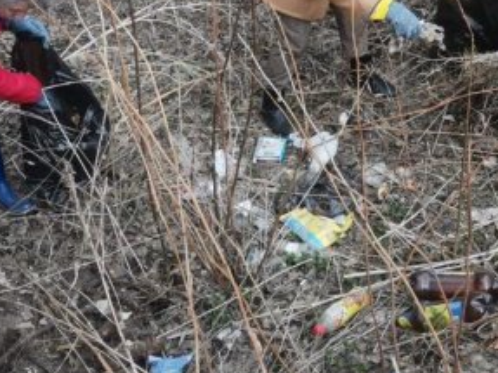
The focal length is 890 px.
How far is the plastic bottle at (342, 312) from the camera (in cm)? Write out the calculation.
Edges: (314, 336), (369, 288)
Physical size ≈ 20.8 cm
Size in the image = √((369 - 314)² + (336 - 288)²) = 73 px
Depth = focal length × physical size / size in the image = 890 × 20.8 / 73 = 253.6 cm
